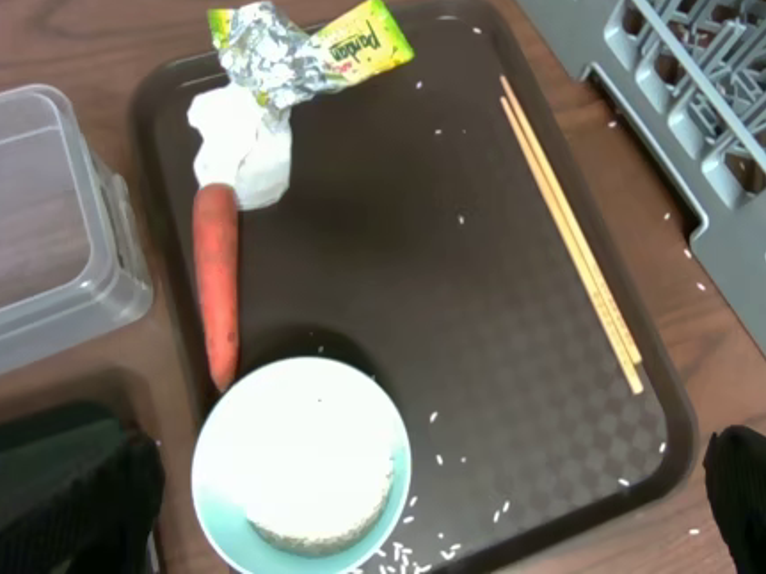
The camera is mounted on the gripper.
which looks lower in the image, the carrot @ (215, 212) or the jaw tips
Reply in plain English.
The jaw tips are lower in the image.
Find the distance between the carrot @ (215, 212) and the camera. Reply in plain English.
Looks like 382 mm.
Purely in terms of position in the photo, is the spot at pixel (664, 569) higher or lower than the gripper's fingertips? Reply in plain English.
The spot at pixel (664, 569) is lower in the photo.
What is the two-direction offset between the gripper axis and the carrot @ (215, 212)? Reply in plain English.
Move the gripper 146 mm left and 71 mm down.
